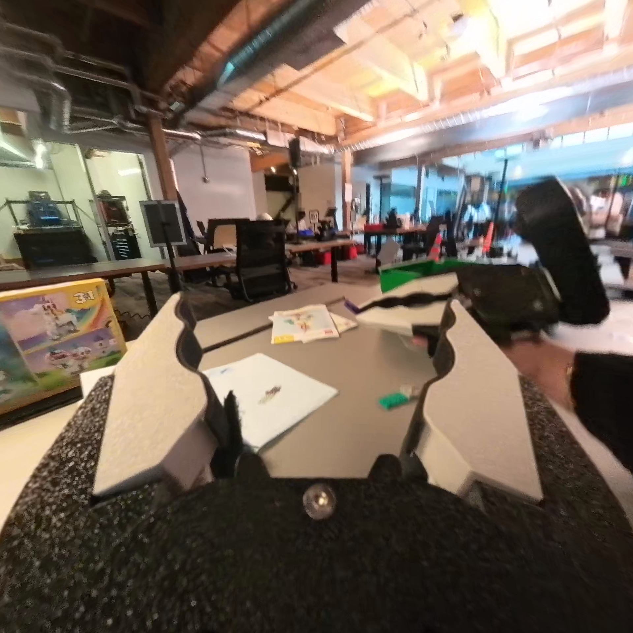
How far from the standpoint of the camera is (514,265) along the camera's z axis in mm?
238

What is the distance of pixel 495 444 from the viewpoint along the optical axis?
0.063 metres

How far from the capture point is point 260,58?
2810 mm

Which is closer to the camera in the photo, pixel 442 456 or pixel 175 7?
pixel 442 456

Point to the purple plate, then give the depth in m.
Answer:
(351, 305), 0.284 m

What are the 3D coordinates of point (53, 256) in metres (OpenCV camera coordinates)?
(-2.360, -0.534, 2.381)

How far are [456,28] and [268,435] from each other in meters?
4.872

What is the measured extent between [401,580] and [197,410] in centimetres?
5.5

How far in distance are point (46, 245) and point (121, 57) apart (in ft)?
10.357

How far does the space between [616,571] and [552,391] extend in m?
0.227

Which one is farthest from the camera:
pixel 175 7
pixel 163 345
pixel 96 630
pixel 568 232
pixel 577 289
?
pixel 175 7

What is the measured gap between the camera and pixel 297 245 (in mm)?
3183

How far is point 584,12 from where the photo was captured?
362.2 cm

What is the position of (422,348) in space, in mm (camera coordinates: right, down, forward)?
(106, 32, 265)

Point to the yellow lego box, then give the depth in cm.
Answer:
[58, 342], 35.4 cm

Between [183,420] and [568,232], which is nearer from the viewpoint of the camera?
[183,420]

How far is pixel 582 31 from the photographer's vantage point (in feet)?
12.986

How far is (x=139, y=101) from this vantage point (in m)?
3.761

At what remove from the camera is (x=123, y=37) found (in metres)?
3.398
